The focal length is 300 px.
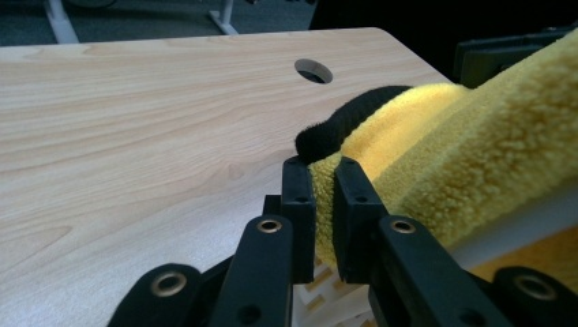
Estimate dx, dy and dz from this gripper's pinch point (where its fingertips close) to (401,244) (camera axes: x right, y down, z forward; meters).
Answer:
(0.014, 0.015, -0.050)

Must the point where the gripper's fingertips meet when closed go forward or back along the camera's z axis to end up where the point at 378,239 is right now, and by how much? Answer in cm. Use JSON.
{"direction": "back", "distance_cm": 4.2}

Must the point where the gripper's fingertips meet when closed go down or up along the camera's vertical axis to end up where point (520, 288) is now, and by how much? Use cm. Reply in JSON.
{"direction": "down", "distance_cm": 2.1}

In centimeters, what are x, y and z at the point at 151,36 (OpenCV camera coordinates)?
(-63.7, -59.3, 136.3)

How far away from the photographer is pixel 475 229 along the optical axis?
0.08 metres

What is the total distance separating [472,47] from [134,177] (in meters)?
0.24

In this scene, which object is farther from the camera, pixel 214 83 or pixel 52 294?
pixel 214 83

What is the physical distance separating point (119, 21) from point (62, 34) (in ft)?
0.97

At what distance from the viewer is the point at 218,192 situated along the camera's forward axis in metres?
0.21

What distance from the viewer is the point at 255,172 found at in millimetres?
230

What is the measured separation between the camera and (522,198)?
2.77 inches

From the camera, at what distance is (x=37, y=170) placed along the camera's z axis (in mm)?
178

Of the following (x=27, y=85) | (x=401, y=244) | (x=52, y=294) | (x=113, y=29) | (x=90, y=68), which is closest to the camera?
(x=401, y=244)

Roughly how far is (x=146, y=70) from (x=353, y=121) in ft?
0.76

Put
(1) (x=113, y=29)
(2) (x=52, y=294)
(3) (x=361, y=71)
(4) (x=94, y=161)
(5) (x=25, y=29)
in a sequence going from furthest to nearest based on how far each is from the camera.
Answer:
(1) (x=113, y=29) → (5) (x=25, y=29) → (3) (x=361, y=71) → (4) (x=94, y=161) → (2) (x=52, y=294)

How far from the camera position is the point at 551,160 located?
0.07m

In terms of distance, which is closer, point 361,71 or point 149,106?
point 149,106

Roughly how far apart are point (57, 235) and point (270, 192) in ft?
0.42

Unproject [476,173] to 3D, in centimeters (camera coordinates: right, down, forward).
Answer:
(4.8, 0.3, 7.6)

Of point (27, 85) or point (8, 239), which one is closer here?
point (8, 239)

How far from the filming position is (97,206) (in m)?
0.18

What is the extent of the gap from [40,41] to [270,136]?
1.33 m

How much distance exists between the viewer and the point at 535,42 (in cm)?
18.9

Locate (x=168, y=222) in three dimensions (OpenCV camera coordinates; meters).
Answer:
(-0.075, 0.037, 0.184)

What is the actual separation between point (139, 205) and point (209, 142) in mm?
73

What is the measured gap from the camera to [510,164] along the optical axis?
0.230ft

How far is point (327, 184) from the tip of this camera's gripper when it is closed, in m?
0.02
